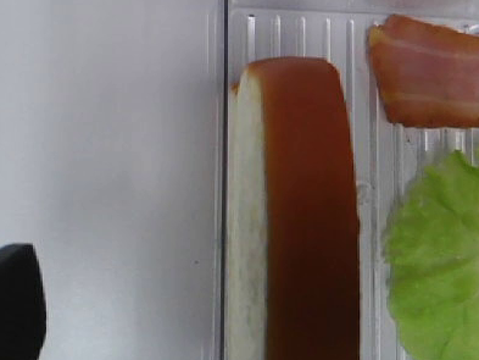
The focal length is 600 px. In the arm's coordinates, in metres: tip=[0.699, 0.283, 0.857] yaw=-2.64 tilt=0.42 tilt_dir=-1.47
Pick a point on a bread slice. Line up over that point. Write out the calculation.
Bread slice: at (294, 250)
Where the gripper would land: (284, 282)
Error right in the picture: about 0.002 m
Error up in the picture: about 0.007 m
Picture right, in the arm's axes = (cos(yaw), sin(yaw)) = (cos(-2.64), sin(-2.64)) = (-0.877, -0.481)
Picture up, in the arm's axes = (-sin(yaw), cos(yaw)) = (0.481, -0.877)
Move = error right * picture right + error up * picture up = 0.002 * (-0.877, -0.481) + 0.007 * (0.481, -0.877) = (0.002, -0.007) m
Goal = tip + move = (0.699, 0.283) + (0.002, -0.007) = (0.701, 0.276) m
Length of the move = sqrt(0.002^2 + (-0.007)^2) = 0.007 m
Lined up before the move (within 0.02 m)? 0.007 < 0.02, so yes
